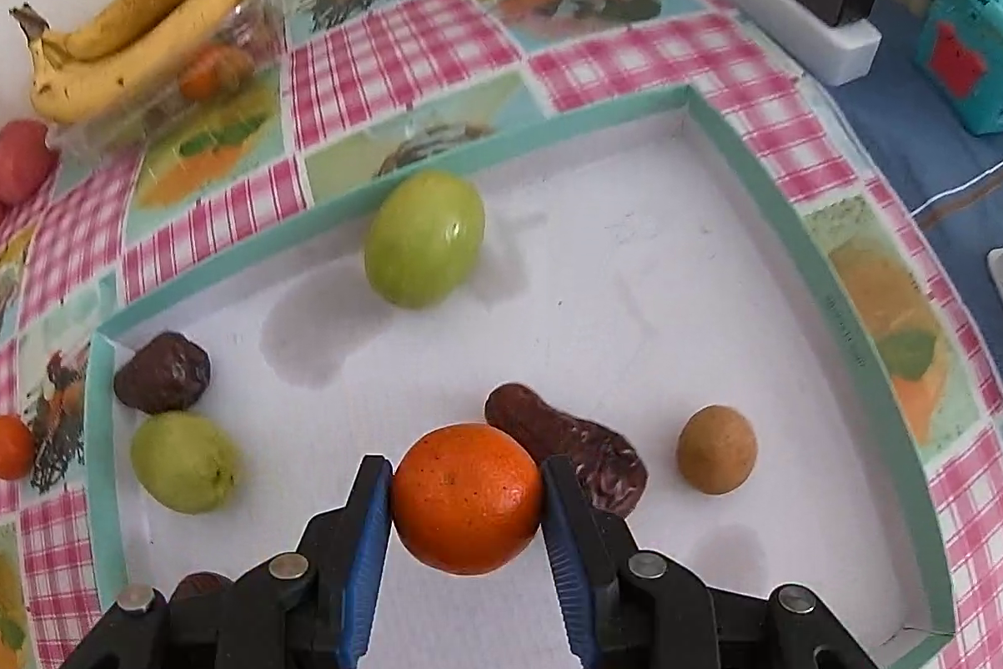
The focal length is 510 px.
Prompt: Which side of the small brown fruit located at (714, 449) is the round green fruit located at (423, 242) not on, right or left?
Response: right

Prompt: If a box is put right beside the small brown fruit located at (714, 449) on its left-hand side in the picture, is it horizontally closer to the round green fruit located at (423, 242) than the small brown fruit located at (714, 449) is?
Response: yes

